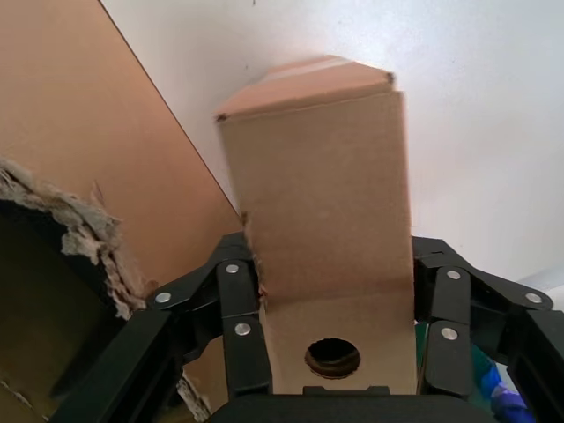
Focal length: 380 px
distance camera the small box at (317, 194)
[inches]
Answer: Estimated at 4.5 inches.
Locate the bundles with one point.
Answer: The camera can't see the bundles from here.
